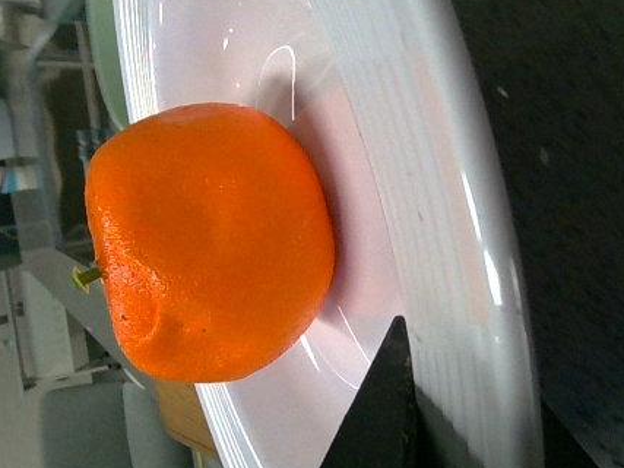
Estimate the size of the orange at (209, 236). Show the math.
Real size ≈ 6.9 cm
Edges: (168, 110), (255, 372)
Size in pixels = sqrt((255 - 168)^2 + (372 - 110)^2) = 276 px
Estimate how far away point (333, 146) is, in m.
0.151
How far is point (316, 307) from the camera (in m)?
0.152
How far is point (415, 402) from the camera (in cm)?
7.9
